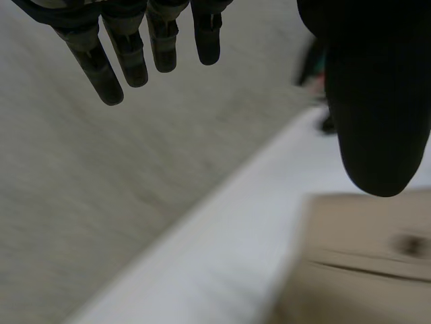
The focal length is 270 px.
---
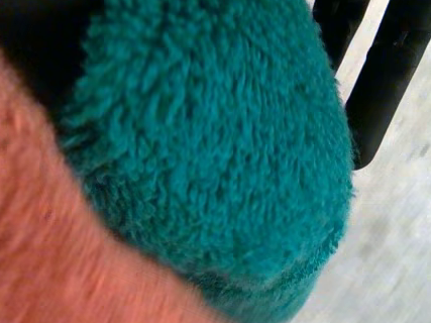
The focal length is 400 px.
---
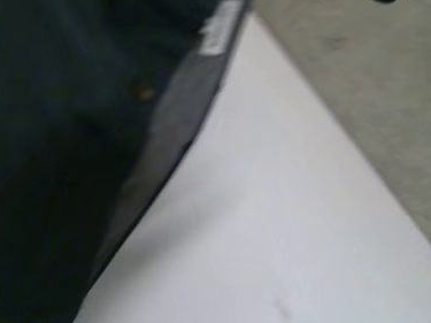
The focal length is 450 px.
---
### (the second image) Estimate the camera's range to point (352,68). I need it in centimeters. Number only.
48.7

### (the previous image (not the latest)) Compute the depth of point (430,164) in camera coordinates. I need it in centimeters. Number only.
46.8

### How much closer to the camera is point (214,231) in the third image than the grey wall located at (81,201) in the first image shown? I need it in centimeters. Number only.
21.7

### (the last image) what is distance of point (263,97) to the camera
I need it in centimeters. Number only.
56.4

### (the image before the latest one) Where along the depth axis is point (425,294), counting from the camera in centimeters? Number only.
45.3

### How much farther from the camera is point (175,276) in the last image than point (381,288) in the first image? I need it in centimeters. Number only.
7.4

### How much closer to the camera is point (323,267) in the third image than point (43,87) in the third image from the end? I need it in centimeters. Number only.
11.3

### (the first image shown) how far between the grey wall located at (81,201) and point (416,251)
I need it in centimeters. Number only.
59.3

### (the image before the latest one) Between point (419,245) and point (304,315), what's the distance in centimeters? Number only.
15.8

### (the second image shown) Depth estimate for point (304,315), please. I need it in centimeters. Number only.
46.0

